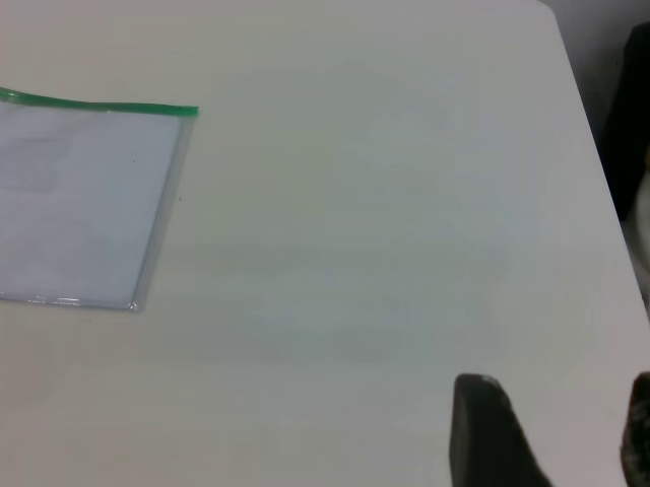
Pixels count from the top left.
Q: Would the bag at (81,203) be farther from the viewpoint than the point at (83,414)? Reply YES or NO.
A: YES
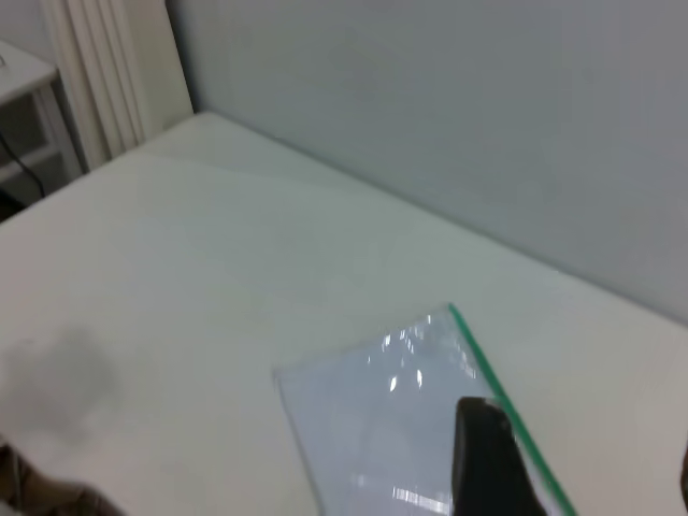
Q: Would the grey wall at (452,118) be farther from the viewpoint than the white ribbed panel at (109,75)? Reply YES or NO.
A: NO
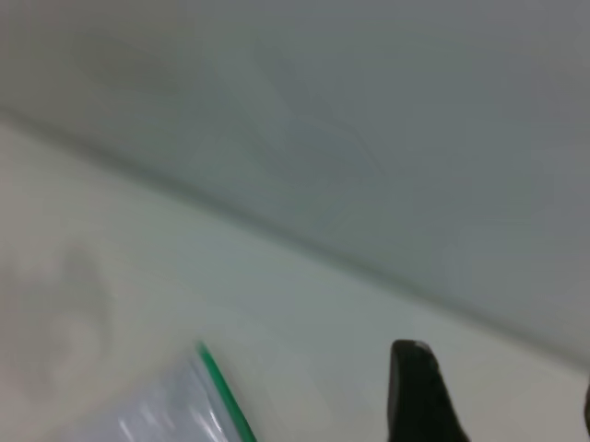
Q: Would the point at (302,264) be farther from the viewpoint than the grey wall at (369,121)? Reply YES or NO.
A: YES
